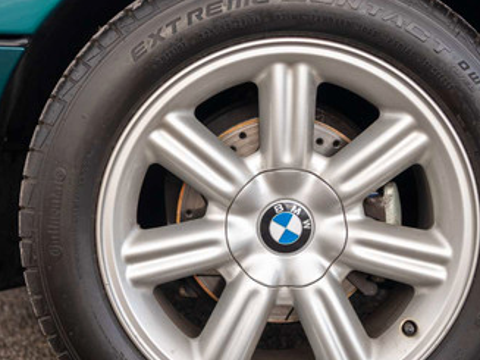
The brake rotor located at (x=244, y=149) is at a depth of 1.27 m.
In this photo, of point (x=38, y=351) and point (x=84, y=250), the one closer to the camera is point (x=84, y=250).
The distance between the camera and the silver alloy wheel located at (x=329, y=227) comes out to 1.21 m.
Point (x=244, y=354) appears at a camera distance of 1.21 m.
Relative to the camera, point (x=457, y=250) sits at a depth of 1.19 m.
